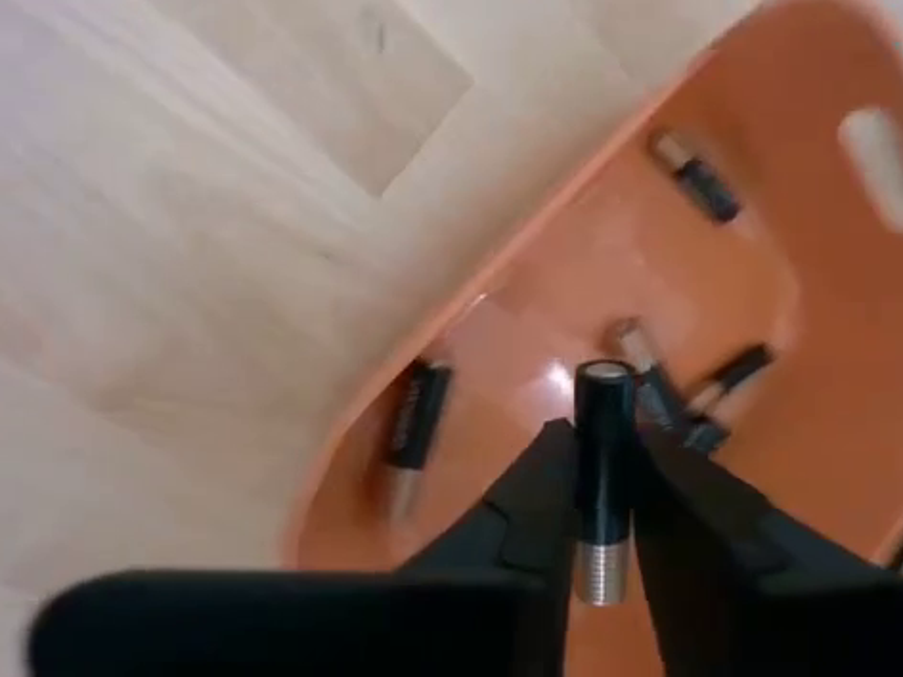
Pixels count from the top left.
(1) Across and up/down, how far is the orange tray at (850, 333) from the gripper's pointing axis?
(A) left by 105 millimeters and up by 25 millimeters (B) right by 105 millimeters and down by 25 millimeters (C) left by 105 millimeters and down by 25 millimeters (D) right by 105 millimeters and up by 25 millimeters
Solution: (B) right by 105 millimeters and down by 25 millimeters
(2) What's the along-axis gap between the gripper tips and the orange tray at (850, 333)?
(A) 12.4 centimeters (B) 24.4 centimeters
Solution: (A) 12.4 centimeters
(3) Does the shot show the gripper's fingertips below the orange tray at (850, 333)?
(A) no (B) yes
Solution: (B) yes
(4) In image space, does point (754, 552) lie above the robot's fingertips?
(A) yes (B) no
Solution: (B) no
